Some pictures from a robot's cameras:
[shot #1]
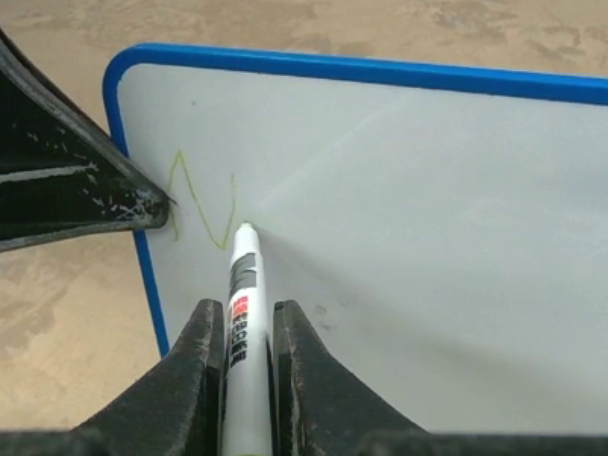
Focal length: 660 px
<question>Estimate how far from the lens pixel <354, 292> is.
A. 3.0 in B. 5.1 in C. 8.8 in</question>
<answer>C</answer>
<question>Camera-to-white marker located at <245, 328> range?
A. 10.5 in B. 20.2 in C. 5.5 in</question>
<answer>C</answer>
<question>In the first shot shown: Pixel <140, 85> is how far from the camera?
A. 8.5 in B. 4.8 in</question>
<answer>A</answer>
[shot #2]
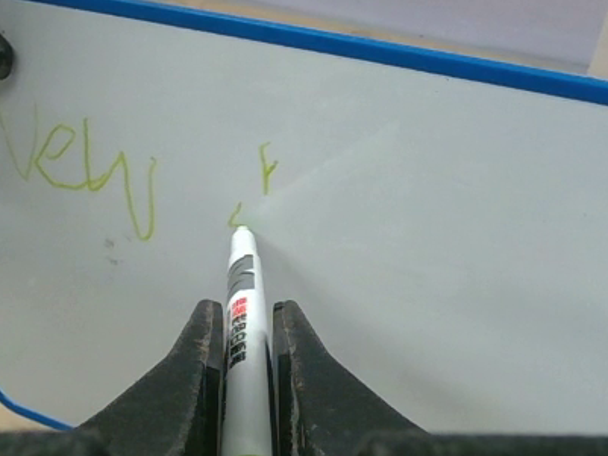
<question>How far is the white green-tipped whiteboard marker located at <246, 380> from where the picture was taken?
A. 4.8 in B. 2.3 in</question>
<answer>A</answer>
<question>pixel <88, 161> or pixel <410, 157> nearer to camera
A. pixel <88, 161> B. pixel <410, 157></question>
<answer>B</answer>
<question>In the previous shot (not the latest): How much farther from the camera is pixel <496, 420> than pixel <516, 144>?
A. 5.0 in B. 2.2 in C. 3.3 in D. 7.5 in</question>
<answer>B</answer>
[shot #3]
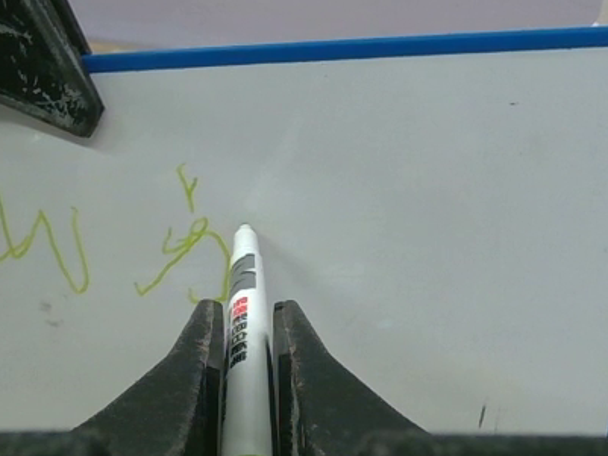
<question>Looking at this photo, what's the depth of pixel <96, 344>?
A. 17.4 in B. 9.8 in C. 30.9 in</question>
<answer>B</answer>
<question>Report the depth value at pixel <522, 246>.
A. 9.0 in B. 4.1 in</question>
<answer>A</answer>
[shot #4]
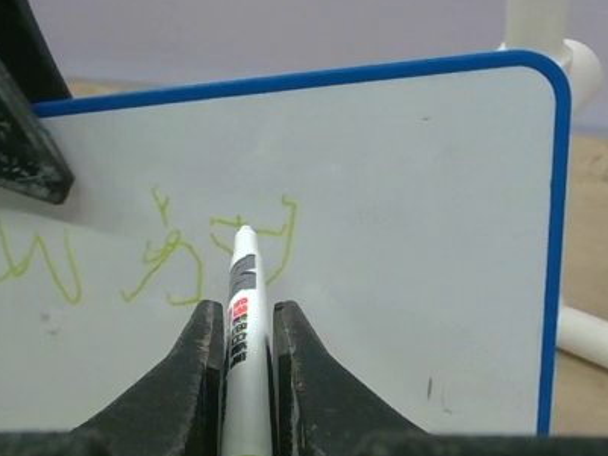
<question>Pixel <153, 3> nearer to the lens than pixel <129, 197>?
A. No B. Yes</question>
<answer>A</answer>
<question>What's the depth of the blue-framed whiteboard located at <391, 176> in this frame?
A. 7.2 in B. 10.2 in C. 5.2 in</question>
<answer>B</answer>
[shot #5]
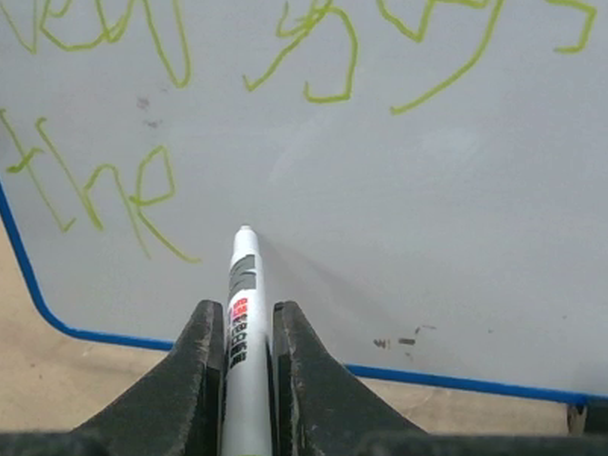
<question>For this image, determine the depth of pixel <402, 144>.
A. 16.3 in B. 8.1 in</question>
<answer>B</answer>
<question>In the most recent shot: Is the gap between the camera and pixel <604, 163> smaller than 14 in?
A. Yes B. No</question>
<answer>A</answer>
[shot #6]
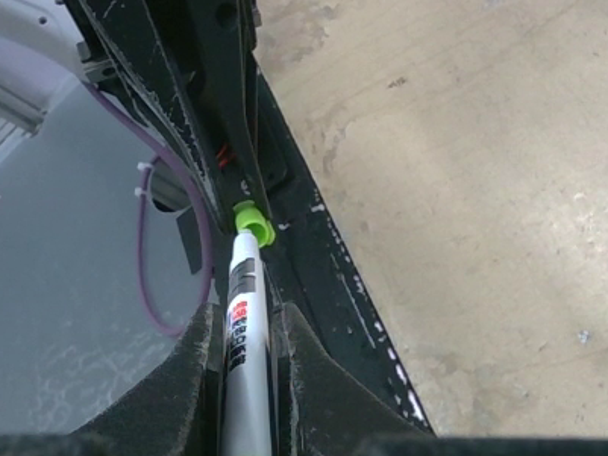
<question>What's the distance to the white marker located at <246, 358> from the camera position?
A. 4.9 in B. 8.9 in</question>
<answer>A</answer>
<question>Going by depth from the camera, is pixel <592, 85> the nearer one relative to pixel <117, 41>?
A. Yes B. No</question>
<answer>B</answer>
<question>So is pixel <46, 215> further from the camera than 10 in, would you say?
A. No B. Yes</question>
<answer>B</answer>
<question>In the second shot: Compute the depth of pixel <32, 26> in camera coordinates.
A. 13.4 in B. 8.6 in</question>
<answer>B</answer>
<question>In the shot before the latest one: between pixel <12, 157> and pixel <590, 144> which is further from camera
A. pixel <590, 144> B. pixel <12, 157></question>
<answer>B</answer>
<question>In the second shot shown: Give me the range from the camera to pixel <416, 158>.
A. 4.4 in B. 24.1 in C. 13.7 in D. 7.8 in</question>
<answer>D</answer>
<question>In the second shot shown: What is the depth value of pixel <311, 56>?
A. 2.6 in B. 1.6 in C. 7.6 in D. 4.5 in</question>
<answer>C</answer>
